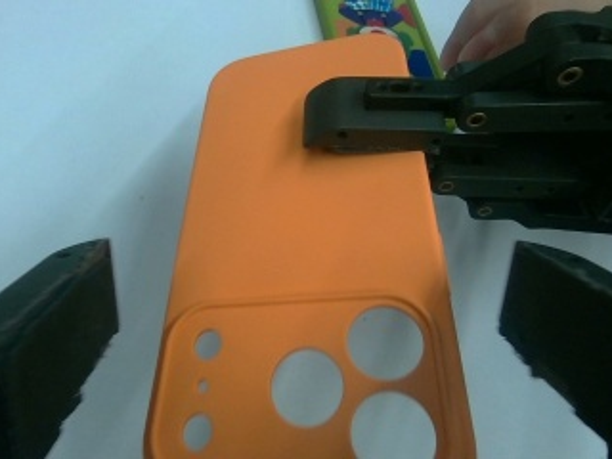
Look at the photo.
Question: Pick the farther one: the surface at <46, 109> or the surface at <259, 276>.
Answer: the surface at <46, 109>

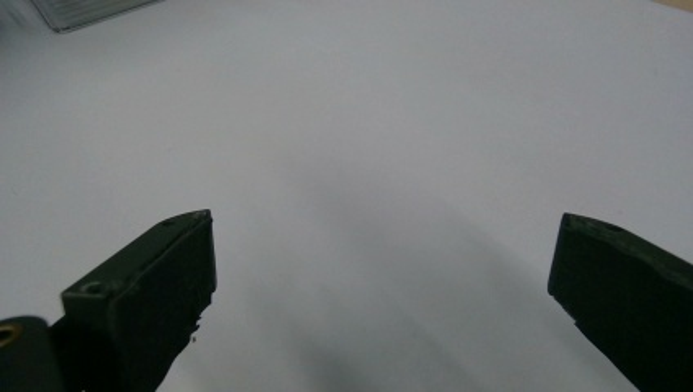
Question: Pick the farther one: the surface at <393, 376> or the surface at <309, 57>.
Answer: the surface at <309, 57>

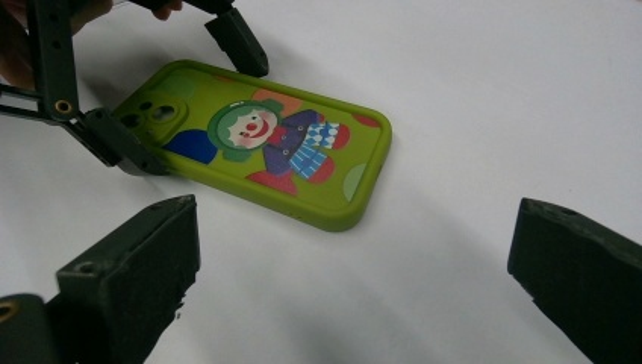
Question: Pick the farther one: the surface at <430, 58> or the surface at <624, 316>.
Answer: the surface at <430, 58>

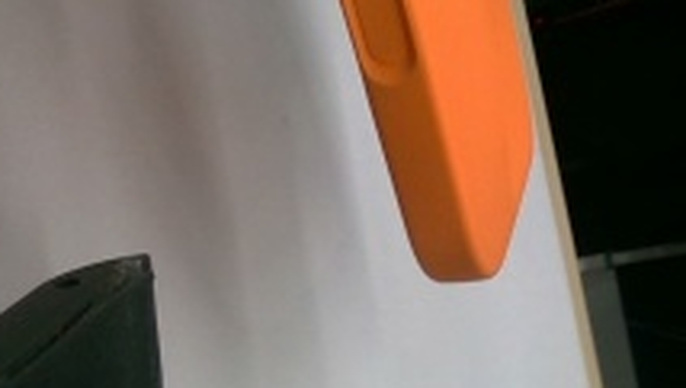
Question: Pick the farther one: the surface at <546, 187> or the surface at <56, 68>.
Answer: the surface at <546, 187>

